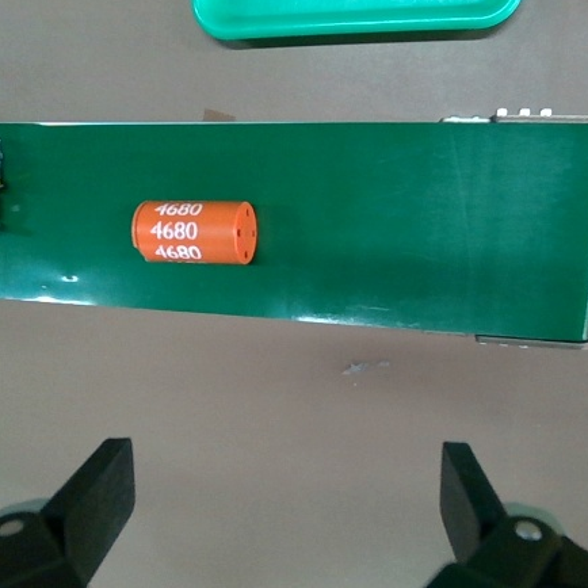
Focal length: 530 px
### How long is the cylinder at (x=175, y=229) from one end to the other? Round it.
9 centimeters.

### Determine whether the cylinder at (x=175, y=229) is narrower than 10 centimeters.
Yes.

